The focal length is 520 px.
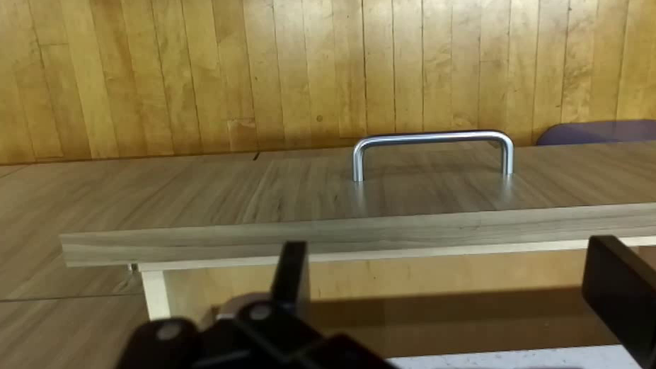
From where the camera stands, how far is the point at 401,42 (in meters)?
1.013

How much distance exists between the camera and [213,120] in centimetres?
105.9

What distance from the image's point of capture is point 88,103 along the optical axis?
1.056m

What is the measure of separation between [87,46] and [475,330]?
3.050ft

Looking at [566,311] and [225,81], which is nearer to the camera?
[566,311]

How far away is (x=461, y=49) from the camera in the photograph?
3.322 feet

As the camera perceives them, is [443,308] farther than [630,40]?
No

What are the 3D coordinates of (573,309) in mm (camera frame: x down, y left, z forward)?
(100, -195, 402)

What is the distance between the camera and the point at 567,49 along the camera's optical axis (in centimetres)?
100.8

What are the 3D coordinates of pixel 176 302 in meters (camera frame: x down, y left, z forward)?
(0.077, 0.098, 0.339)

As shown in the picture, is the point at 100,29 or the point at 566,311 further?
the point at 100,29

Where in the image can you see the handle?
[432,137]

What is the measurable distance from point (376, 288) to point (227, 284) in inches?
4.53

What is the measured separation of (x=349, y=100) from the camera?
104.1 centimetres

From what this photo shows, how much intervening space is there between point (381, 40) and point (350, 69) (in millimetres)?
82

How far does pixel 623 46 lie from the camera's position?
100.3 cm

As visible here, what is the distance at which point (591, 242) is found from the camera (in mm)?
154

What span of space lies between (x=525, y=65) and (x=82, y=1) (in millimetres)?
853
